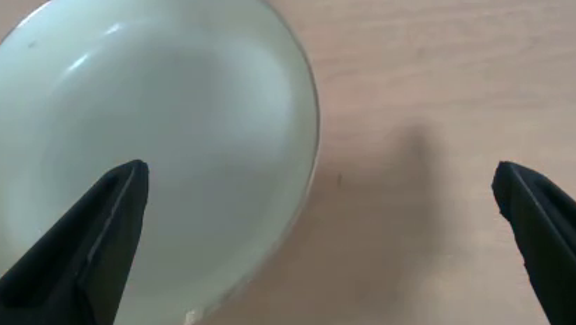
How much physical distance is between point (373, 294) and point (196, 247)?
0.256 feet

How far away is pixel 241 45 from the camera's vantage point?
0.697 ft

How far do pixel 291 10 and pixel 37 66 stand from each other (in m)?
0.128

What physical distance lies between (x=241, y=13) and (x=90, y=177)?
0.103 meters

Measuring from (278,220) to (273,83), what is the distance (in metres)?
0.061

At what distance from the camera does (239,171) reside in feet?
0.661

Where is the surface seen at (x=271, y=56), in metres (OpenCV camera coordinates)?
(-0.007, -0.047, 0.205)

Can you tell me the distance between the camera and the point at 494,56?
19.5 cm

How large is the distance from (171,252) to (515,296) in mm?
138

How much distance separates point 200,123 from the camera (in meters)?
0.212

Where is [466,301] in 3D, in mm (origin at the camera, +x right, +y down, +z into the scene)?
(65, 51, 163)

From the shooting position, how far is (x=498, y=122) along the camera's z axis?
18.6 centimetres

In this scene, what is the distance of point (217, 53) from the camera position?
0.218 m

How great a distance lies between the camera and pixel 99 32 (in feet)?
0.747

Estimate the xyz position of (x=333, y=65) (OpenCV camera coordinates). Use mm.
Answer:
(21, -44, 209)

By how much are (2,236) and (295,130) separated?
13.9cm

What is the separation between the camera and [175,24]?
22.3 cm

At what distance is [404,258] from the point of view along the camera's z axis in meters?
0.174
